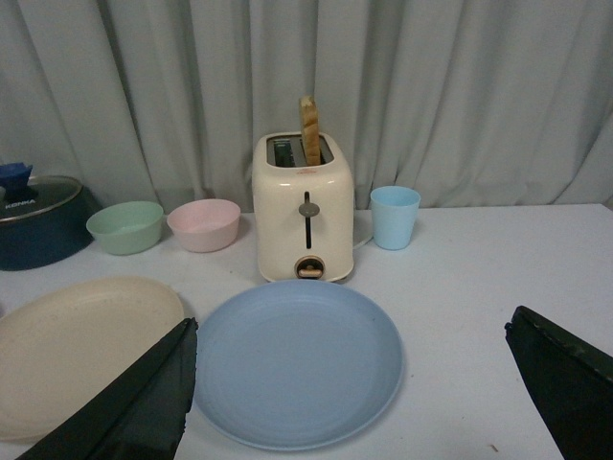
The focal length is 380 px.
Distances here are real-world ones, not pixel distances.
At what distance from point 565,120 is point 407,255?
361 mm

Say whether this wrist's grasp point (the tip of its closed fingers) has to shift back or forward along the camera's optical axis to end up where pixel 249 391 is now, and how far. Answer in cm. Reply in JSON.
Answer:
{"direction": "forward", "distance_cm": 28.1}

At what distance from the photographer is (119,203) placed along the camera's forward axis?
0.70 metres

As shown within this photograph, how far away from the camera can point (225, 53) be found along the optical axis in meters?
0.55

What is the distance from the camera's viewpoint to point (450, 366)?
411 millimetres

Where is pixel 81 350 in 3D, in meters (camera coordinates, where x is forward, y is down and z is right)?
(0.432, 0.132, -0.257)

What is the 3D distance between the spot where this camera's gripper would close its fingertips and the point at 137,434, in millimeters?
52

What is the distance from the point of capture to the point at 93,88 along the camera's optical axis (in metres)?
0.58

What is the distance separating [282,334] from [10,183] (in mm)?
483

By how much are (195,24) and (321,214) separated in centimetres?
32.5

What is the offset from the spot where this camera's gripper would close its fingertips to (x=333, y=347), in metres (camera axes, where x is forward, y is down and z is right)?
(0.330, 0.105, 0.022)

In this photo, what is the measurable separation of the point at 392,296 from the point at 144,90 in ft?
1.60

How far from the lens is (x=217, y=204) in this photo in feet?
2.24

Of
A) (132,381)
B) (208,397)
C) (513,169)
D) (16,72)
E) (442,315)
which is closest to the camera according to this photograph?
(132,381)

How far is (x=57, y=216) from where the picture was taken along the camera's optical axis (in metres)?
0.58

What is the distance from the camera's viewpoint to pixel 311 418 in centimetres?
35.6

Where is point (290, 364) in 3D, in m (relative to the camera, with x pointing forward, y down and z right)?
(0.411, 0.140, -0.018)

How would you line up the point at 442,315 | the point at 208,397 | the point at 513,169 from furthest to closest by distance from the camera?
the point at 513,169
the point at 442,315
the point at 208,397

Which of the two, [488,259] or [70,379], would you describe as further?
[488,259]

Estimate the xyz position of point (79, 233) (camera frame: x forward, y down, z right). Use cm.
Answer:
(61.8, -0.2, -37.2)

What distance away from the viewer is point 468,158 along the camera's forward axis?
67.7 centimetres

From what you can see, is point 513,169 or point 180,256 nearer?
point 180,256

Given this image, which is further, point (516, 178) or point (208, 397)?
point (516, 178)

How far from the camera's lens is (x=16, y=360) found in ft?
1.37

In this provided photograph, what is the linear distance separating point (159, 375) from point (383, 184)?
64.2 cm

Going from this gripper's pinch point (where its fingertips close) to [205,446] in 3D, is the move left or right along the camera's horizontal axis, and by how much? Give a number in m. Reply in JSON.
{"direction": "left", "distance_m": 0.098}

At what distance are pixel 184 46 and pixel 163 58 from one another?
1.45 inches
